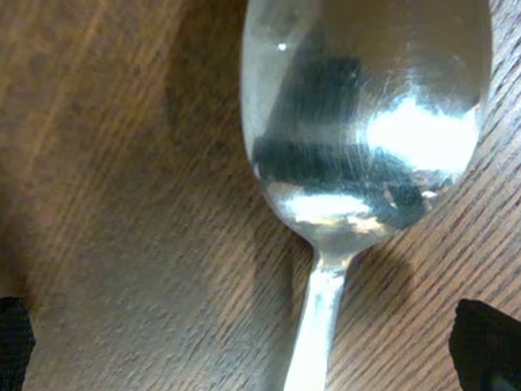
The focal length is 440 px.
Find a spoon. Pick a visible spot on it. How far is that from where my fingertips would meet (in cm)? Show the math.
Where the fingertips would meet: pixel (235, 320), depth ≈ 9.5 cm
Spoon: pixel (365, 80), depth ≈ 7.0 cm
Ahead = object depth - fingertip depth = 7.0 - 9.5 = -2.5 cm
Right of the fingertips ≈ 2.1 cm
Down from the fingertips ≈ -4.7 cm
Total distance = √(ahead² + right² + down²) = √((-2.5)² + 2.1² + (-4.7)²) = 5.7 cm
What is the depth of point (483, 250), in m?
0.101
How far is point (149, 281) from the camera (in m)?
0.098
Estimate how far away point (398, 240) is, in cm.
9.8
